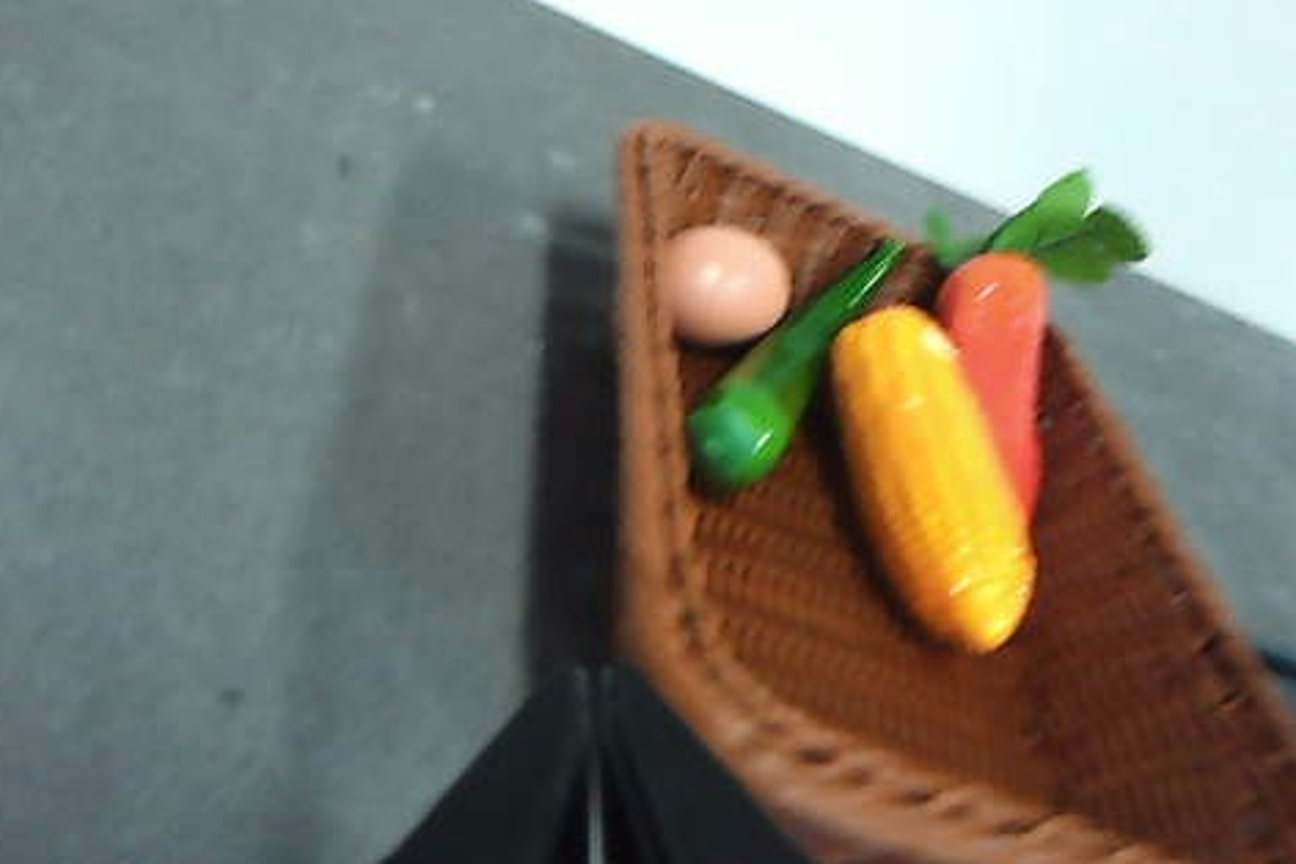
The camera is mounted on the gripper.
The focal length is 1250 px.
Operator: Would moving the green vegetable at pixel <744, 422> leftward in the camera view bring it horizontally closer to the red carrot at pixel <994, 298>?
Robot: no
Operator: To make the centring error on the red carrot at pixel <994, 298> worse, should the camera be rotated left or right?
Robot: left
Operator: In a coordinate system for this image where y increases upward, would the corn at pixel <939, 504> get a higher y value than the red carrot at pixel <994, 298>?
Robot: no
